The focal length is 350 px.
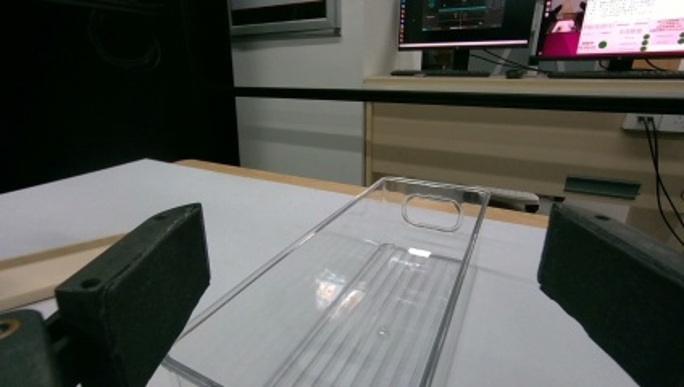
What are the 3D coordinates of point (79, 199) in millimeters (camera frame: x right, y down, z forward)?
(-373, 9, 497)

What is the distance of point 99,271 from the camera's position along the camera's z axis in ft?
0.200

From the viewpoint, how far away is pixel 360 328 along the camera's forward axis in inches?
9.65

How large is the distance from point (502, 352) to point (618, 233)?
183mm

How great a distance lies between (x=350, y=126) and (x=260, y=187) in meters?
1.123

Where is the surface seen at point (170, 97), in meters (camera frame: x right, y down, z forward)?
(-0.768, -0.429, 1.568)

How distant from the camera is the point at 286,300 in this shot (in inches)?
8.75

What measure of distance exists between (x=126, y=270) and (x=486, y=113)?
1.459 m

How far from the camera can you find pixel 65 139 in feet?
4.127

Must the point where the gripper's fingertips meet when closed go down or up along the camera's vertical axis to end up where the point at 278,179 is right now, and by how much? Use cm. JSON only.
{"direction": "up", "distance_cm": 3.0}

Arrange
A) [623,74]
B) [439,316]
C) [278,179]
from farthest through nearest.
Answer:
[623,74], [278,179], [439,316]

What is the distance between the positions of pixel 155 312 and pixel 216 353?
0.127 metres

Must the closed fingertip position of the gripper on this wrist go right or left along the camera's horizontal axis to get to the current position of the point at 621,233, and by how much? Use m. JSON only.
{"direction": "right", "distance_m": 0.050}

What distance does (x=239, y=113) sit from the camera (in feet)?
6.184

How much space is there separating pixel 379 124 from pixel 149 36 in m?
1.039

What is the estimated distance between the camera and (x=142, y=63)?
1.458 m

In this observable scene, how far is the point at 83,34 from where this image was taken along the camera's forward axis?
1280 mm

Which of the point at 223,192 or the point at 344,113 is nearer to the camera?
the point at 223,192

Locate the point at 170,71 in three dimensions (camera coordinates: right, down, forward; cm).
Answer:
(-75.2, -53.4, 153.6)

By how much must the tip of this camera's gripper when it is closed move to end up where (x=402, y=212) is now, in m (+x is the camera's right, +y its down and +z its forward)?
(0.046, 0.010, 0.198)

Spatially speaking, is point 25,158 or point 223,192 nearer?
point 223,192

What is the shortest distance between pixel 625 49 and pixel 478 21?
1.898ft

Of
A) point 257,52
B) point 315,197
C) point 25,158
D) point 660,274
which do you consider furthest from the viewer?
point 257,52

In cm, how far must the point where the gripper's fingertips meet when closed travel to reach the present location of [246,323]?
12.0

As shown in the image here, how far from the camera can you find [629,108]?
88.1 cm

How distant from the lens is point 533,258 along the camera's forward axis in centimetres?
33.2

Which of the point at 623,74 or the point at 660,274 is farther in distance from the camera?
the point at 623,74
